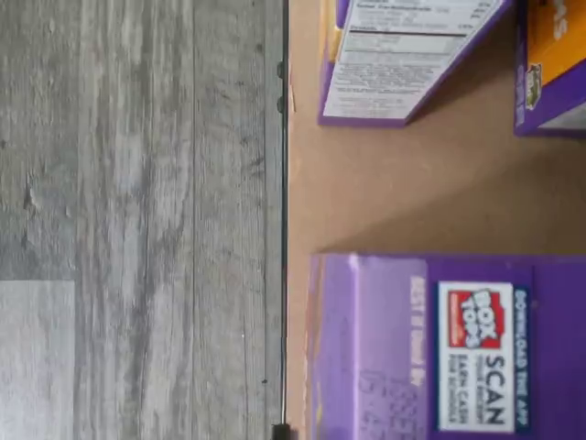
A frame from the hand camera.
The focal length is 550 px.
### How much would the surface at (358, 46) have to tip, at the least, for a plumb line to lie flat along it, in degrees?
0 degrees.

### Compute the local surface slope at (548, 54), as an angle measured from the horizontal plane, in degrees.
89 degrees.

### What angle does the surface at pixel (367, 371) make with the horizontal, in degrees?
7 degrees.

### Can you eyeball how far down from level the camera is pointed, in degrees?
87 degrees.

